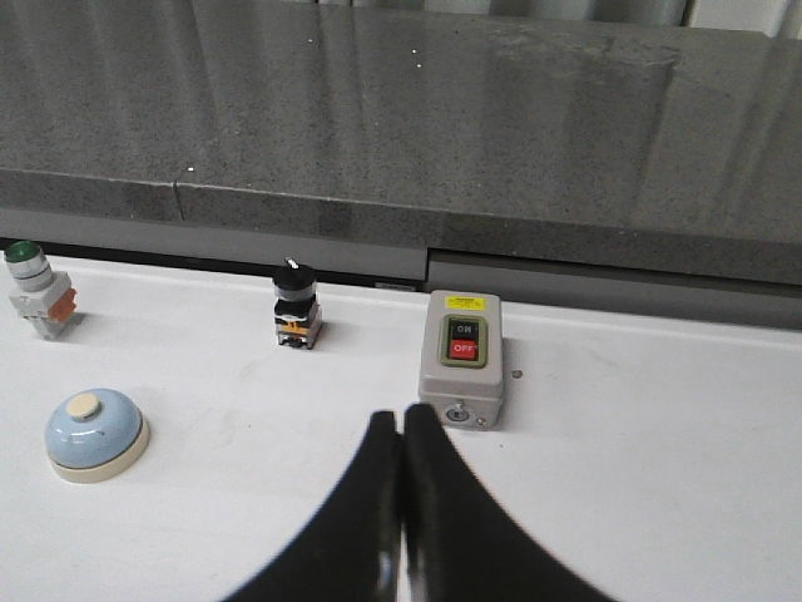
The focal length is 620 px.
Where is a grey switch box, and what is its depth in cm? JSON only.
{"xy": [460, 381], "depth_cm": 42.7}
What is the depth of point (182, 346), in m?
0.52
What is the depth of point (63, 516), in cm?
39.2
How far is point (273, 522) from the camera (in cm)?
39.5
